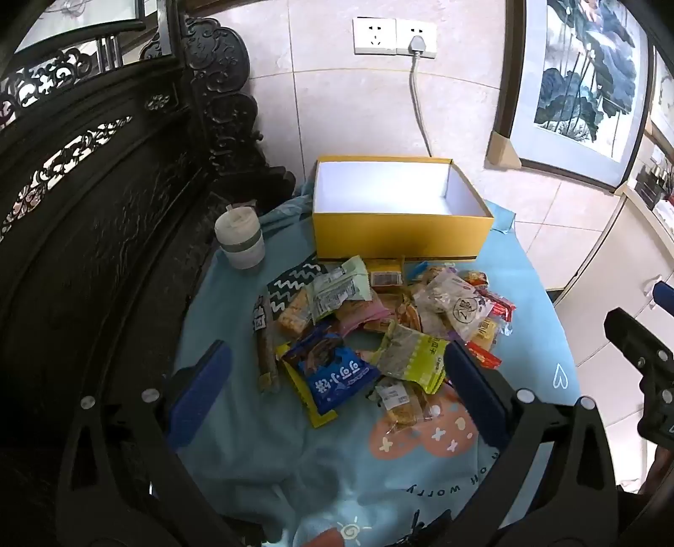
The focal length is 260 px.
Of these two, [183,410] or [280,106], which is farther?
[280,106]

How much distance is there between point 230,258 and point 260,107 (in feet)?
1.130

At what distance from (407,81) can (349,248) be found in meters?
0.382

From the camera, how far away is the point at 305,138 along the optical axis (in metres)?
0.542

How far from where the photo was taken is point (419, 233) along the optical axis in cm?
42.5

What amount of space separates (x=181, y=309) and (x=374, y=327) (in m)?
0.307

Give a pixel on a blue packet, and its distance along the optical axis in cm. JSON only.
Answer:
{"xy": [333, 375], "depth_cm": 30.7}

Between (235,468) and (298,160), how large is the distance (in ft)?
2.054

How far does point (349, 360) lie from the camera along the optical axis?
1.038ft

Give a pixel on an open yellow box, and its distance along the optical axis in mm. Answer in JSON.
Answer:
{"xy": [400, 236], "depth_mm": 429}

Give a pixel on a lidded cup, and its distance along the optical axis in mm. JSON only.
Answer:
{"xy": [240, 244], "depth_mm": 414}

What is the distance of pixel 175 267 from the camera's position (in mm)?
380

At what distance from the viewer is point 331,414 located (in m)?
0.303

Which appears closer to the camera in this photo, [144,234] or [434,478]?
[434,478]

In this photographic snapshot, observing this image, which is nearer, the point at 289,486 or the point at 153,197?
the point at 289,486

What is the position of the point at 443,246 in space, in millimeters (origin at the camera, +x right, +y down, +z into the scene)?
(198, -41, 449)

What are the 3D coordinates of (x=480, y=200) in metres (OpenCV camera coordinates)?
(0.277, -0.132, 0.435)

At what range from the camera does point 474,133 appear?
1.642 ft

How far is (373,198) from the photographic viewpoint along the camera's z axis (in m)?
0.616

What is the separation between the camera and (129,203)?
0.929 feet
